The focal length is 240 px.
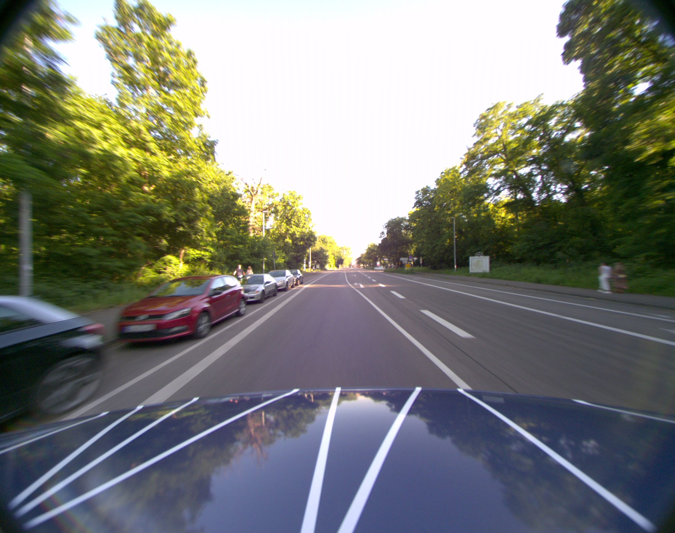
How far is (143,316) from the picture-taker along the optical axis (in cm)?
477

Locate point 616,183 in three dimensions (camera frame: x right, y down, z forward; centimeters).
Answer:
(1764, -547, 1508)

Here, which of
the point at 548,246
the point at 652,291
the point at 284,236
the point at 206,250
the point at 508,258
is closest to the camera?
the point at 652,291

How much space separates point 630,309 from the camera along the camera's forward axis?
8.94 metres

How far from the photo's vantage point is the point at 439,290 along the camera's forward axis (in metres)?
15.2

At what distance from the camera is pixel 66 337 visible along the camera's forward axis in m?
2.80

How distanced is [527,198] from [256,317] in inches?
1205

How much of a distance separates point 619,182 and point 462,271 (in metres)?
20.8

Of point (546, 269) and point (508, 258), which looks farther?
point (508, 258)

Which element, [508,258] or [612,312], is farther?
[508,258]

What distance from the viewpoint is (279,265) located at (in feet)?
123

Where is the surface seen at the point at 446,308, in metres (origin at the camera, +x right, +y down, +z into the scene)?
(3.99, 1.47, 8.78)

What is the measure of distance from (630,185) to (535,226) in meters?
11.8

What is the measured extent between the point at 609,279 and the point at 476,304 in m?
7.97

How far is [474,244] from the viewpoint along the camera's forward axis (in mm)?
38079

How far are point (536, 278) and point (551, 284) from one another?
1.28 metres

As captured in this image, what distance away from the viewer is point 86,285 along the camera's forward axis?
10.1 meters

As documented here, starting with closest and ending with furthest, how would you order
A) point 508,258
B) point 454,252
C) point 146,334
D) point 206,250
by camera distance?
point 146,334, point 206,250, point 508,258, point 454,252

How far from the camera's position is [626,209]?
14034 millimetres

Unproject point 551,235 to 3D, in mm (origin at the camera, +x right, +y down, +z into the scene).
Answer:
(19982, -3179, 22310)

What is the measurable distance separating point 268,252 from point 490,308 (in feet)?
77.4

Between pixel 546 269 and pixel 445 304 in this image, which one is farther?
pixel 546 269

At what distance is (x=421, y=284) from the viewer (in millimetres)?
19844
